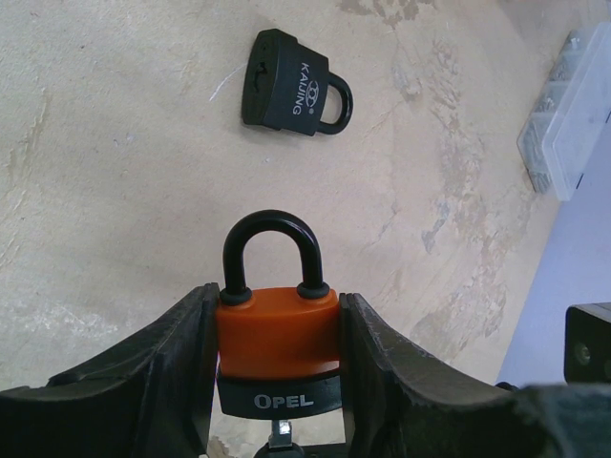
<question>What's the depth to the point at <207, 127>? Reply in plain English.</question>
<answer>0.248 m from the camera.</answer>
<question>Can you tell how far the point at <254, 354> is from the camera? Reply in plain English.</question>
<answer>Its depth is about 0.132 m.</answer>
<question>Give me the depth of the point at <311, 328>. Reply in plain English.</question>
<answer>It's about 0.130 m away.</answer>
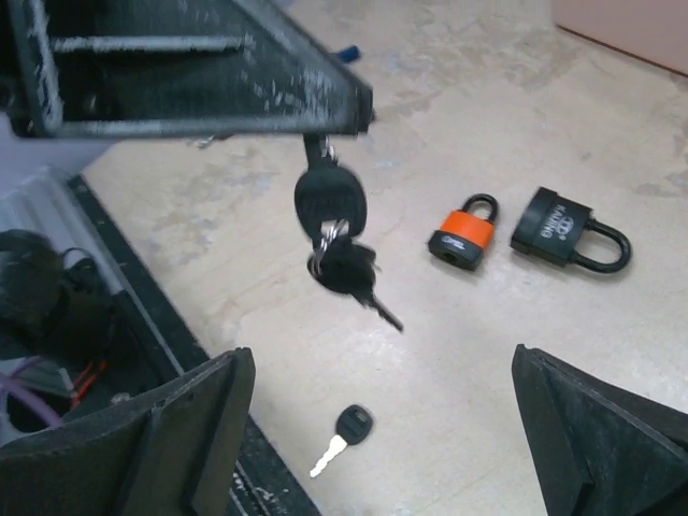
<question>What's the depth to the point at <383, 487>? Reply in plain English.</question>
<answer>0.335 m from the camera.</answer>
<question>Can you tell how far the point at <475, 417> is from the camera? Reply in plain English.</question>
<answer>Its depth is about 0.335 m.</answer>
<question>Give me the depth of the point at <342, 158>. Reply in plain English.</question>
<answer>It's about 0.498 m away.</answer>
